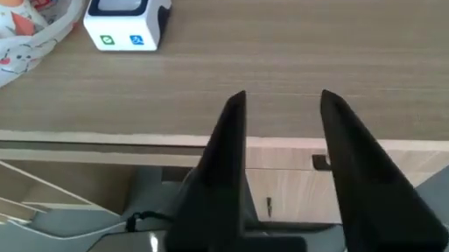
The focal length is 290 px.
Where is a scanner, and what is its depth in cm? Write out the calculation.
Position in the image: (126, 19)
Edges: (87, 5), (171, 5)
Size in the image = 171 - 87 = 84 px
Real size ≈ 12.2 cm
Depth = focal length × real size / size in the image = 290 × 12.2 / 84 = 42.1 cm
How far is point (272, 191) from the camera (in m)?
0.646
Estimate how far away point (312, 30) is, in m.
0.461
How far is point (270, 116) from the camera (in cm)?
37.5
